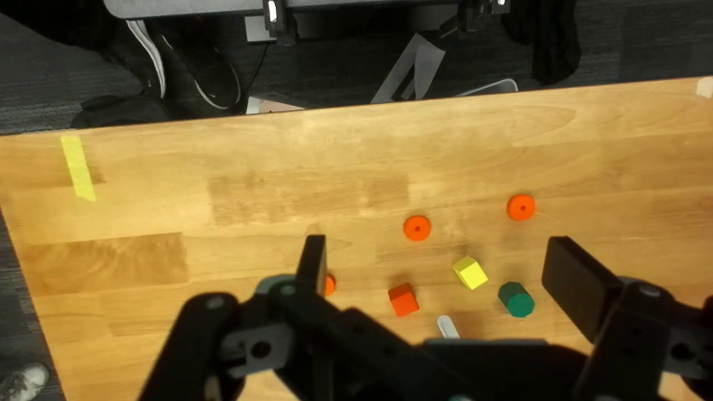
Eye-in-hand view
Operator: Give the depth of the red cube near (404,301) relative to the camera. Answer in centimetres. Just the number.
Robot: 57.1
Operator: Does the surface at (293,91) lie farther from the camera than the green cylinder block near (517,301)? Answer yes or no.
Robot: Yes
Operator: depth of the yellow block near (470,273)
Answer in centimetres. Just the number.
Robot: 56.5
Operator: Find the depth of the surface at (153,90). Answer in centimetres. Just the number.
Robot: 116.9
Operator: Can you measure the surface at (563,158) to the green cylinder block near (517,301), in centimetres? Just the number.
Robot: 20.7
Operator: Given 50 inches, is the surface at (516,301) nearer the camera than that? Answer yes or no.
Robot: Yes
